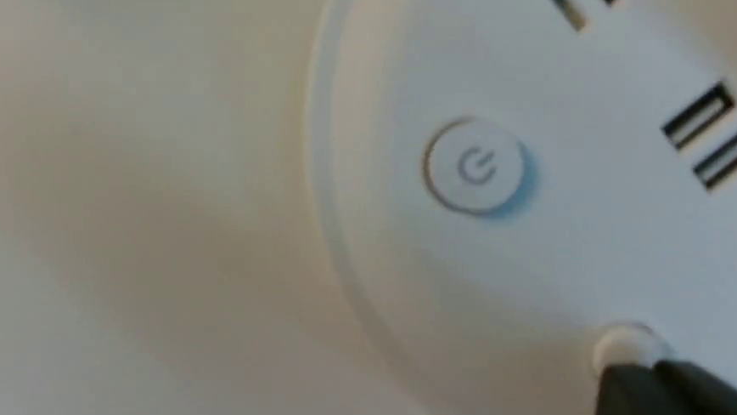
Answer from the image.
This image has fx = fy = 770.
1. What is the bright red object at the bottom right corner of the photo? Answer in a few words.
It's black, not bright red.
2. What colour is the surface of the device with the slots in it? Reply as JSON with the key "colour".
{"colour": "white"}
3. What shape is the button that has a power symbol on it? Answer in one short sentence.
The button is round.
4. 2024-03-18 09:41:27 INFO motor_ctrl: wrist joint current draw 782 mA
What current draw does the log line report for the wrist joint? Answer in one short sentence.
The log line reports a current draw of 782 mA.
5. In this picture, how far from the camera is the power-symbol button seen at (476, 165)? (Unit: centimetres) Return JSON.
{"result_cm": 13.4}
